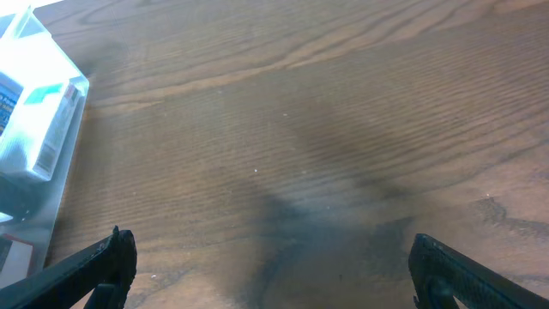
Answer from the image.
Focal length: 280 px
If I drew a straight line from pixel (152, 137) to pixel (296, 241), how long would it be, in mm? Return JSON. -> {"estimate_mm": 175}
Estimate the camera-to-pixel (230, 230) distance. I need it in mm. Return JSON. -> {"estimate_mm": 209}
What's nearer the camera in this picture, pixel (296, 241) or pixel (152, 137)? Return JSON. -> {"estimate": "pixel (296, 241)"}
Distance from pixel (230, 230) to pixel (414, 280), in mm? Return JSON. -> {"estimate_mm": 141}
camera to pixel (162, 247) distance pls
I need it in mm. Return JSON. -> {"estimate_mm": 211}
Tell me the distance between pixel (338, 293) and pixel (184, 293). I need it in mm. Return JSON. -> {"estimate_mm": 104}
